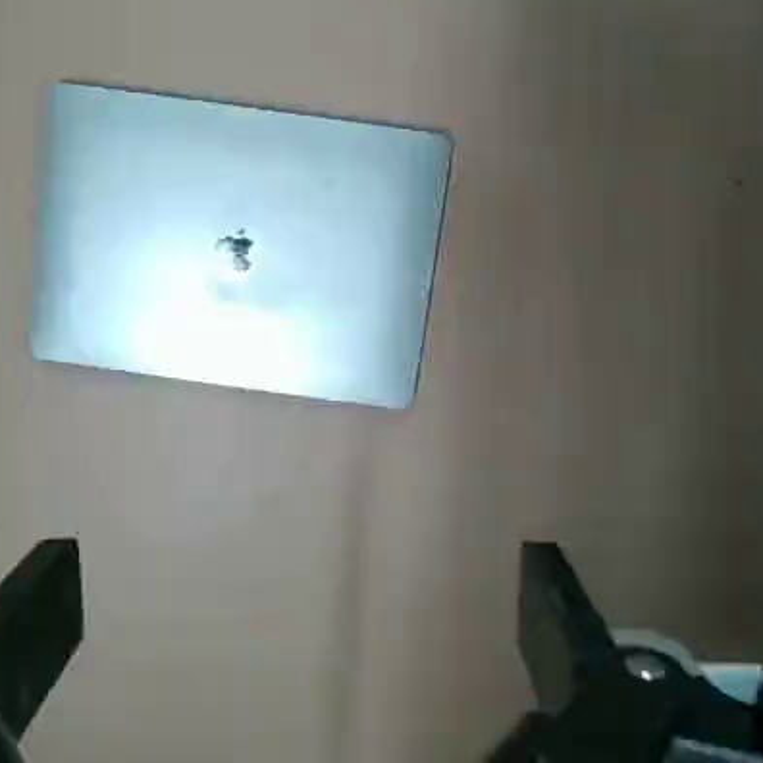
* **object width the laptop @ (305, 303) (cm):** 21.7
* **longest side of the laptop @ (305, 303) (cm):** 30.8
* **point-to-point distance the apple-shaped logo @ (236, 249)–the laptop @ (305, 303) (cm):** 6.8
